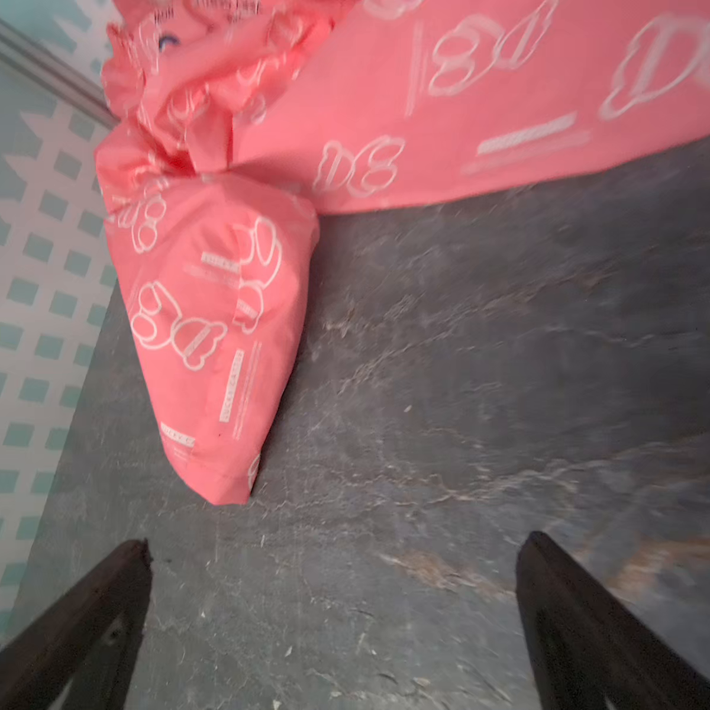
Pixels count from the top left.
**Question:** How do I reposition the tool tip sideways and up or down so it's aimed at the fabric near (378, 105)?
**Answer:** 0.029m right, 0.103m up

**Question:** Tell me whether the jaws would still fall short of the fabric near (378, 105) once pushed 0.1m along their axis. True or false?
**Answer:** true

